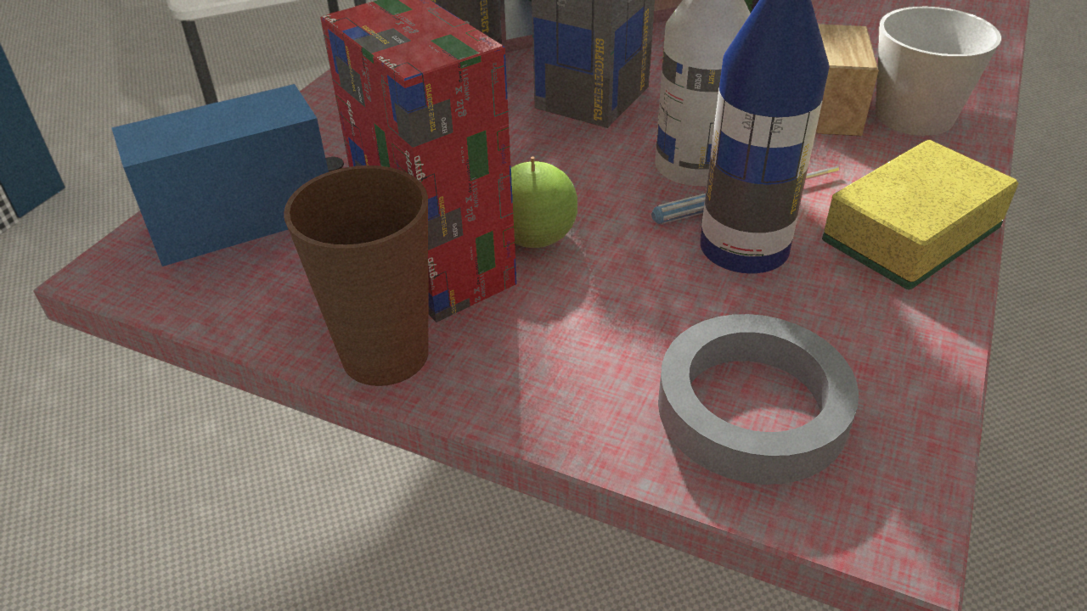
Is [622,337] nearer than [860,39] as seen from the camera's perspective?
Yes

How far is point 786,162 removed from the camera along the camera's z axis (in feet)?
1.77

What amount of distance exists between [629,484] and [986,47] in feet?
1.60

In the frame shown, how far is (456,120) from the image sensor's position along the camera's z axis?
1.594 ft

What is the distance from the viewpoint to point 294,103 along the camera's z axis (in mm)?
616

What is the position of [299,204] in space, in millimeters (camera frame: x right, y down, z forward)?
(-132, -54, 479)

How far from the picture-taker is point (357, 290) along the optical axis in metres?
0.46

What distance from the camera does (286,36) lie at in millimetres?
2843

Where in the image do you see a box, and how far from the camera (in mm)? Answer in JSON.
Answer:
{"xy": [433, 132], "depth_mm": 481}

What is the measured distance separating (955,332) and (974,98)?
1.031ft

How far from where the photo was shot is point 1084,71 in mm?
2571

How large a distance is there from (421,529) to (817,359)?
3.488ft

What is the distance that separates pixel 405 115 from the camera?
468 millimetres

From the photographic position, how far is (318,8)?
2998 millimetres

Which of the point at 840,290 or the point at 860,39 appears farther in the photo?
the point at 860,39

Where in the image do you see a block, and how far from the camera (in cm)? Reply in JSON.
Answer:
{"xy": [220, 170], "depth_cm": 59.0}

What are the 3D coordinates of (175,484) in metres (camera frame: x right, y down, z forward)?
(-0.633, 0.307, 1.522)

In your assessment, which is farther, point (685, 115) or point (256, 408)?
point (256, 408)

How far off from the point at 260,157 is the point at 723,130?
1.006ft
